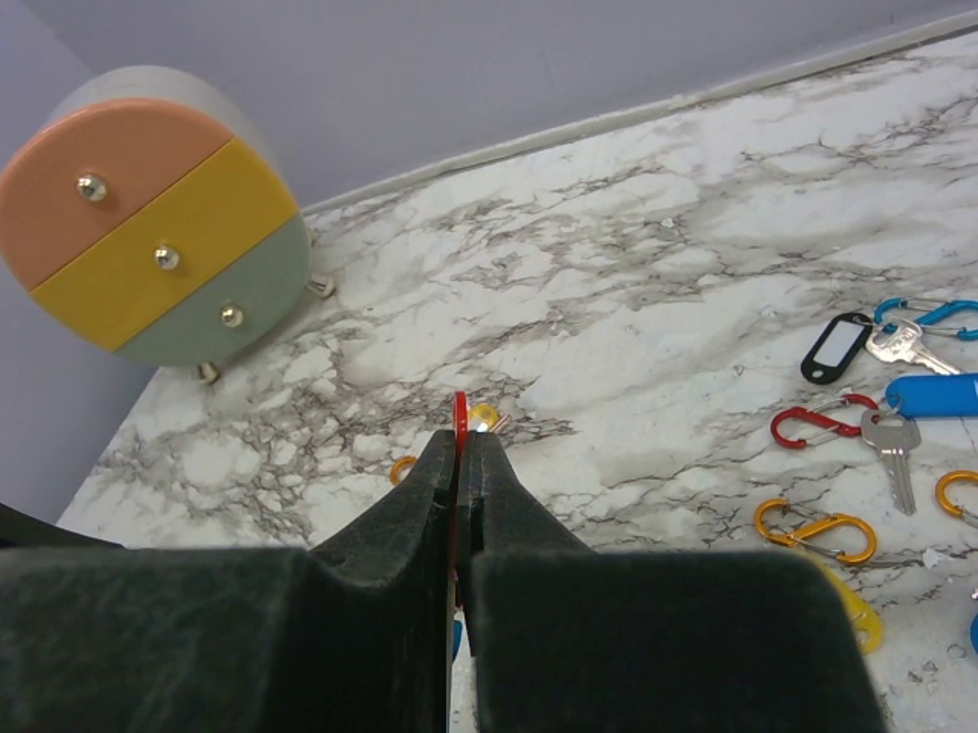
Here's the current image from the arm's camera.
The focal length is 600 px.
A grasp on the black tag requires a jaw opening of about 2.0 centimetres.
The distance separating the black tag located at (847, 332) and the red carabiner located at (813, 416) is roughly 5.8 centimetres.
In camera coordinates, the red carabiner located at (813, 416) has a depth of 30.7 centimetres.
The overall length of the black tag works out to 4.7 centimetres.
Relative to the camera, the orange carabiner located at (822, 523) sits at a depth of 27.7 centimetres.
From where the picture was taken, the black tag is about 32.9 centimetres away.
